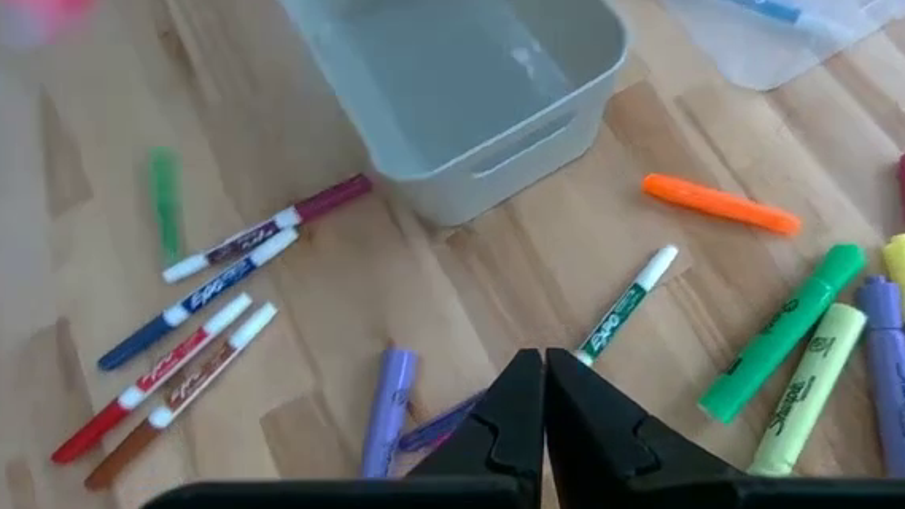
Quick question, how long is the cap at 878,295 (centimeters)?
Answer:
3cm
I'm wondering how far the orange marker at 670,190 is from the cap at 878,295. In centimeters, please.
Answer:
12cm
Depth to the orange marker, please. In centimeters, please.
Answer:
30cm
